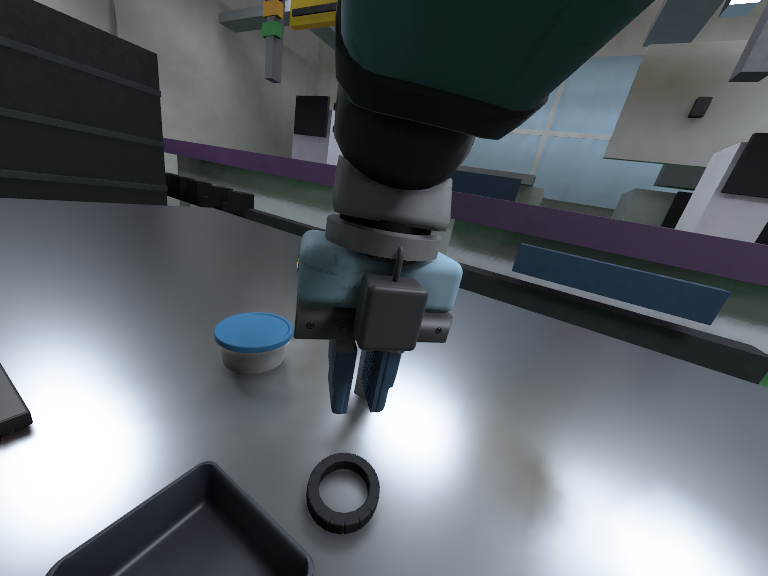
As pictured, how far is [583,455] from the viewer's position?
35.6 cm

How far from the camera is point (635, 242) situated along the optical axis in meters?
1.505

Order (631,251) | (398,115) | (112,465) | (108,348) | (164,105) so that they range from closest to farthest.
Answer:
(398,115) < (112,465) < (108,348) < (631,251) < (164,105)

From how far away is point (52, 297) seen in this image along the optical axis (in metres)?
0.471

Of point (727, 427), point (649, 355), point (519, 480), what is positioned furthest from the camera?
point (649, 355)

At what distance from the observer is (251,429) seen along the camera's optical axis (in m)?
0.304

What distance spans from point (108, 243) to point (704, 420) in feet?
4.550

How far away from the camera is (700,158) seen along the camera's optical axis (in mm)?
2772

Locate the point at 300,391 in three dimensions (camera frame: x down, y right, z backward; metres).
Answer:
(0.138, -0.112, -0.371)

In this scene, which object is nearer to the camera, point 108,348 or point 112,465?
point 112,465

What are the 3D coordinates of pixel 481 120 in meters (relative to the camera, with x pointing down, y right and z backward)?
(-0.054, 0.031, -0.090)

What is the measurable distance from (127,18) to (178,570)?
21.118 ft

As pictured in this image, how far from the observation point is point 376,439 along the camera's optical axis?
321mm

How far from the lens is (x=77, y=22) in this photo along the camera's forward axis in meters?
2.016

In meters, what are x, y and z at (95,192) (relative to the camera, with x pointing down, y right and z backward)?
(-0.815, -2.462, -2.367)

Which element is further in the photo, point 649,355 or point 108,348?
point 649,355

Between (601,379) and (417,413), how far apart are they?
427 millimetres

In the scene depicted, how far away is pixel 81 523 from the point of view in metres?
0.205

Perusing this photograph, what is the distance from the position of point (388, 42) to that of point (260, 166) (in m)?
3.136

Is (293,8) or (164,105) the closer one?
(293,8)

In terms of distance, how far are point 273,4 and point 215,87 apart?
3712mm

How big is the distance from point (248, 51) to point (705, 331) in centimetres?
750.4

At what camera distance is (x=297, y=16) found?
3033 mm
